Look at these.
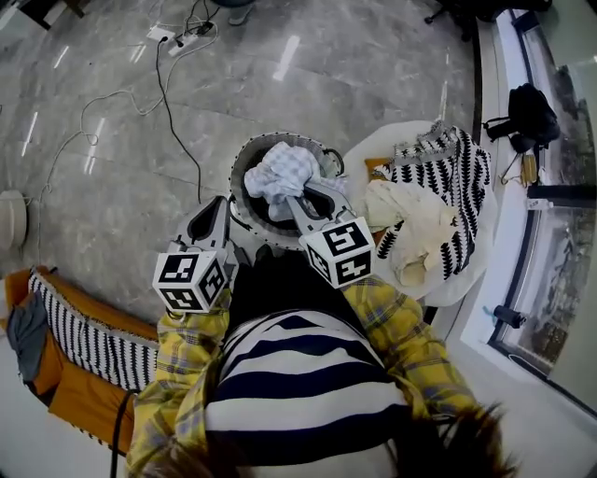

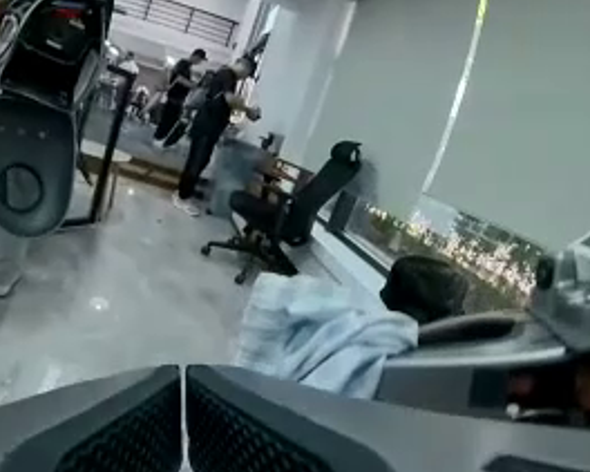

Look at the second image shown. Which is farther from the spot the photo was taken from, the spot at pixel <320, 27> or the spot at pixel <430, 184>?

The spot at pixel <320, 27>

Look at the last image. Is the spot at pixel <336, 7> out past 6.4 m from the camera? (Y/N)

N

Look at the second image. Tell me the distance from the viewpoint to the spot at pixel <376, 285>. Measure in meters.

1.94 m

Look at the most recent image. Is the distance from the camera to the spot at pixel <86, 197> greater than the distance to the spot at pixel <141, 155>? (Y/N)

N

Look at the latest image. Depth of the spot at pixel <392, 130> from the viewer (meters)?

2.27 m

